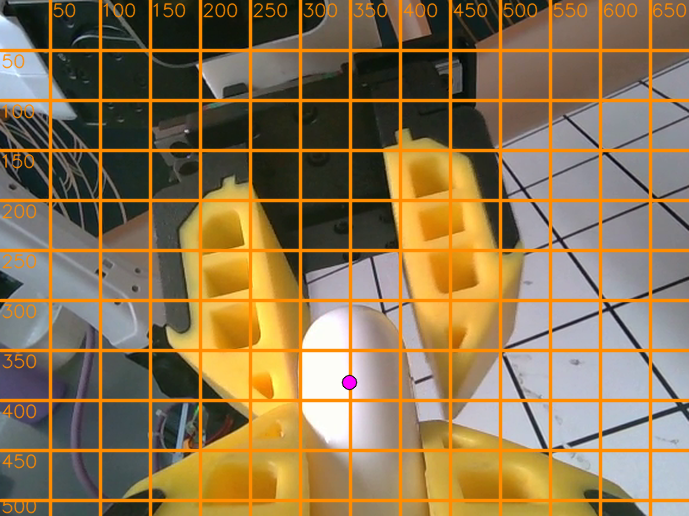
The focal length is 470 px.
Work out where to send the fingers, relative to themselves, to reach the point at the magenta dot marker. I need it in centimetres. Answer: 0.4 left, 1.9 up, 0.5 back
